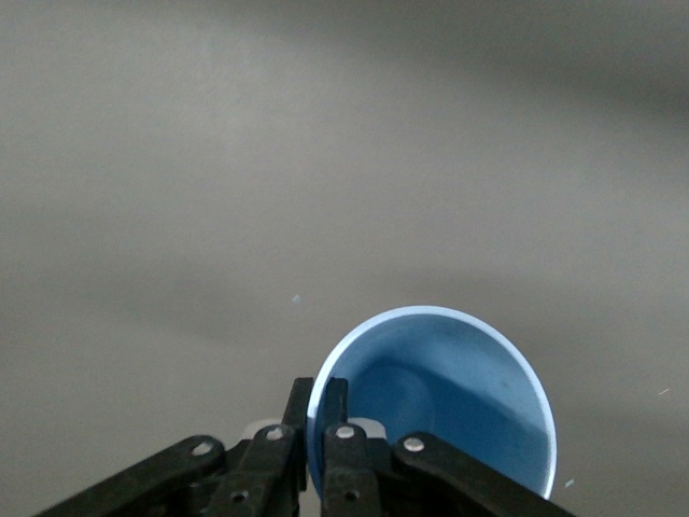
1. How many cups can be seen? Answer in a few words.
Just one cup.
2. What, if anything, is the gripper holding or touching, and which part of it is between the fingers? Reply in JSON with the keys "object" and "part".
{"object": "blue cup", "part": "the wall at the rim"}
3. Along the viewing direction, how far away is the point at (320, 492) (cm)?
The estimated depth of the point at (320, 492) from the camera is 12cm.
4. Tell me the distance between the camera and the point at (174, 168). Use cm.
The camera sees the point at (174, 168) at a depth of 45cm.
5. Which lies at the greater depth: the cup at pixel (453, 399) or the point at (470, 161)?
From the camera's viewpoint, the farther of the cup at pixel (453, 399) and the point at (470, 161) is the point at (470, 161).
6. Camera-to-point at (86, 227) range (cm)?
The point at (86, 227) sits 47cm from the camera.
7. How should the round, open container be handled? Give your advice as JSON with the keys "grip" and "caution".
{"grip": "pinch the wall near the rim, with one finger inside and one outside", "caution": "use gentle force so the wall does not bend or slip"}
